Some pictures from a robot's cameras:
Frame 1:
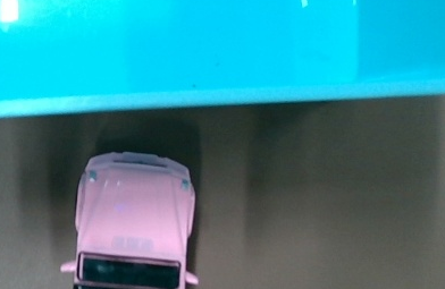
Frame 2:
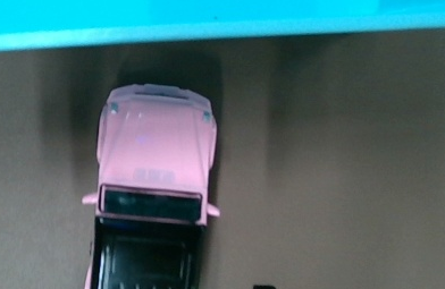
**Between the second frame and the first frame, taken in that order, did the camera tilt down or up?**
up

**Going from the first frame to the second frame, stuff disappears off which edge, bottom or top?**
top

